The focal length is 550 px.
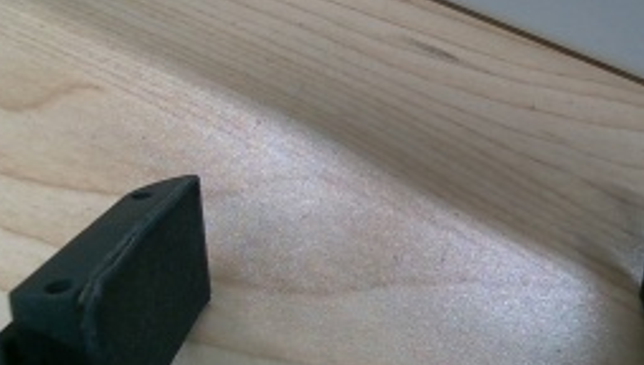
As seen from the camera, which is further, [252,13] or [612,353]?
[252,13]

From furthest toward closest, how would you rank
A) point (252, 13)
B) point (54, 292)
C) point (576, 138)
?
point (252, 13)
point (576, 138)
point (54, 292)

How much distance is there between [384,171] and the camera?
11.2 centimetres

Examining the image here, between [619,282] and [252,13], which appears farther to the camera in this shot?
[252,13]

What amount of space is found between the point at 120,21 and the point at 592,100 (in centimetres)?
11.2

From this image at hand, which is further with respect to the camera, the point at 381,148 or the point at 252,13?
the point at 252,13

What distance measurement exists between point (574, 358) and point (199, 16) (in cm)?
11.1

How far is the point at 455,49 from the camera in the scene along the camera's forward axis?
12.5 centimetres

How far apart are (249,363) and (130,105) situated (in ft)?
0.21

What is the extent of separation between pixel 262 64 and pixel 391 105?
0.104 ft

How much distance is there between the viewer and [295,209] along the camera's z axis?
4.33 inches

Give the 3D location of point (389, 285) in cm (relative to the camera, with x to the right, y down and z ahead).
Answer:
(1.3, 1.9, 10.1)

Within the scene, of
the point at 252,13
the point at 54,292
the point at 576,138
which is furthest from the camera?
the point at 252,13

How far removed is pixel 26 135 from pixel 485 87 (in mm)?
100

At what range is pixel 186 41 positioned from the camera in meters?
0.13

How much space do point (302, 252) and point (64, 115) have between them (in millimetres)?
63

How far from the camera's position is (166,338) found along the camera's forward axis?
0.255 feet

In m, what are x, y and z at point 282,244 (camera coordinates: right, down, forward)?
(-0.007, 0.012, 0.107)

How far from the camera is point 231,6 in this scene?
13.7cm

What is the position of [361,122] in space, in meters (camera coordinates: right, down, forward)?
(0.009, -0.013, 0.118)

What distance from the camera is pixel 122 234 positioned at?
0.07 meters

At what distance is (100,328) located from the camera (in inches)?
2.47

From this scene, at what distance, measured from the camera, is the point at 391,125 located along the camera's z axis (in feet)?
0.38
